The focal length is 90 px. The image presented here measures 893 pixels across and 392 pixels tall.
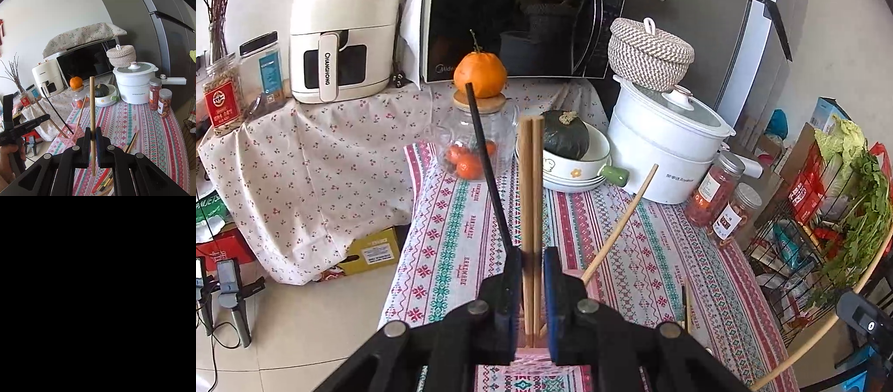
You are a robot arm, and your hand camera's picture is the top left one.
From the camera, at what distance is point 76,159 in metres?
0.063

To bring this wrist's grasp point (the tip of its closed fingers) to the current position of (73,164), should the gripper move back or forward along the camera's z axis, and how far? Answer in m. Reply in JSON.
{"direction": "back", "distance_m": 0.069}

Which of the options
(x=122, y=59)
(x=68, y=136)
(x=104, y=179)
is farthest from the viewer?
(x=122, y=59)

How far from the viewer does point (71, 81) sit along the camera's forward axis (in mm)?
534

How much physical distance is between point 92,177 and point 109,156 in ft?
0.825

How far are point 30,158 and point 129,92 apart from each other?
3.655 ft

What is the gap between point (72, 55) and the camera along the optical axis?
22.13 inches

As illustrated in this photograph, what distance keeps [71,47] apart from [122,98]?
0.451 meters

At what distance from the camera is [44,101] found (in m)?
0.686

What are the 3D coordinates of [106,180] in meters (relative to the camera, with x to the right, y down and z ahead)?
(0.030, 0.243, 0.193)

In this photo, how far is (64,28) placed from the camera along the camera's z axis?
0.699m

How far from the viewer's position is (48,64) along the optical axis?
60.4 cm

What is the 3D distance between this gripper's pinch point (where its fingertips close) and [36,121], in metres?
0.154

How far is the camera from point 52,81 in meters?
0.654

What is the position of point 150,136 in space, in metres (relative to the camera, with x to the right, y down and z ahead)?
(0.199, 0.138, 0.288)

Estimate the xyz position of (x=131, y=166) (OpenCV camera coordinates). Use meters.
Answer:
(0.029, 0.055, 0.057)

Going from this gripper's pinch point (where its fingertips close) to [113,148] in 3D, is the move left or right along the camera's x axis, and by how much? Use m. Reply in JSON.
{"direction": "right", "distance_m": 0.020}

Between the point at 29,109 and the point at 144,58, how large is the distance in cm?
104.9

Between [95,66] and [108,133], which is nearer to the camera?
[108,133]

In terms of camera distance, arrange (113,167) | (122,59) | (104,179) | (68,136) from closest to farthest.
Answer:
1. (113,167)
2. (104,179)
3. (68,136)
4. (122,59)

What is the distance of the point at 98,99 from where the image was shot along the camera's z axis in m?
0.492

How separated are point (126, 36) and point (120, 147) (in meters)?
0.838

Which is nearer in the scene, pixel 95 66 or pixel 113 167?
pixel 113 167

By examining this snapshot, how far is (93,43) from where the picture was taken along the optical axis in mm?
560

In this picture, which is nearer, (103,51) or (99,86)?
(99,86)

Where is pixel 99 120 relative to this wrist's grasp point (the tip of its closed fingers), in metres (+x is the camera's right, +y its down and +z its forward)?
(0.015, 0.061, 0.322)

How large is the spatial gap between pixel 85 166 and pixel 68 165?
17 mm
